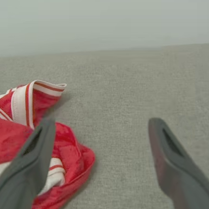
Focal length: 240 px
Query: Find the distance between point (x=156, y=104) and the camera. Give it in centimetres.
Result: 30.5
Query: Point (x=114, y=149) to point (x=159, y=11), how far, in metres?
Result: 0.436
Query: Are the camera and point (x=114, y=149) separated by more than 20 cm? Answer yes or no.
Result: Yes
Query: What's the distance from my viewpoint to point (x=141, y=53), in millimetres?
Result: 427
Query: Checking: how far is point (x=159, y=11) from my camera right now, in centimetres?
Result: 57.2
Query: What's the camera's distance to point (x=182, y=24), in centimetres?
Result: 58.5
